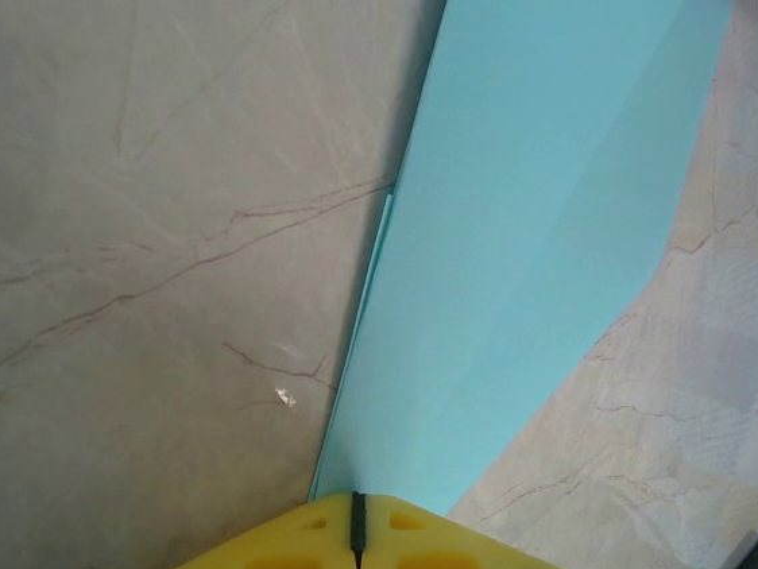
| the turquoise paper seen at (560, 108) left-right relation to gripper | Right |
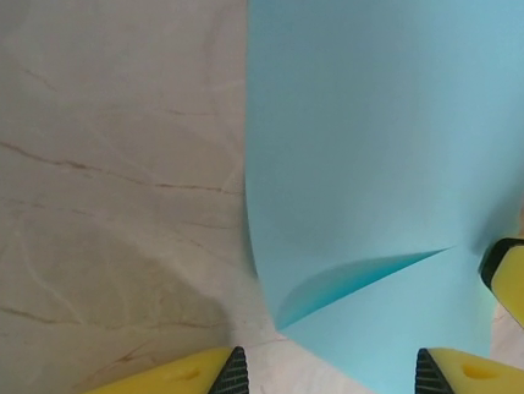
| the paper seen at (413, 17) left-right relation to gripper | Right |
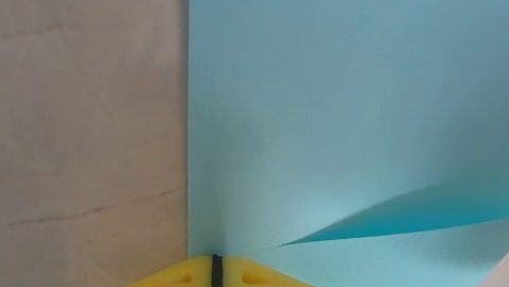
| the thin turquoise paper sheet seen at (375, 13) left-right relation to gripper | Right |
